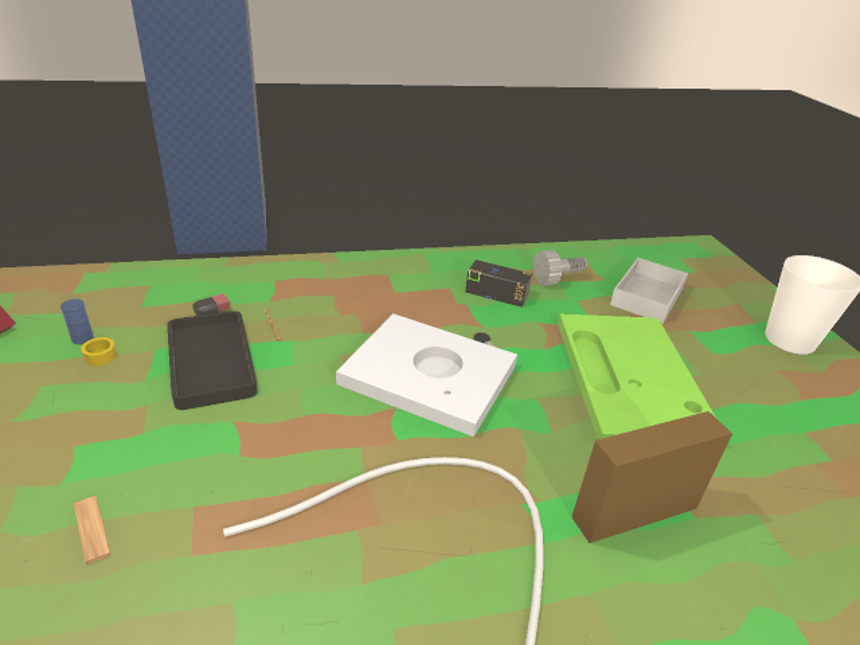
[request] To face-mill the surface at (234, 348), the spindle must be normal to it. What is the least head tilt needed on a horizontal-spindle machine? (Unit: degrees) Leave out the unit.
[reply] 90
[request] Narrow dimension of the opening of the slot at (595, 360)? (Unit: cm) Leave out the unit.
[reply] 3.4
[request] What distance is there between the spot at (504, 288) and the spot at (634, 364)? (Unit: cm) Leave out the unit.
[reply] 19.6
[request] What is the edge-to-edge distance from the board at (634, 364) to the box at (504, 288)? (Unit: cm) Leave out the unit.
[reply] 5.3
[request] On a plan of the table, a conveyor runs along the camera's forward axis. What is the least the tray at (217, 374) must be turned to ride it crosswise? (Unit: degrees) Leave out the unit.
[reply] 69
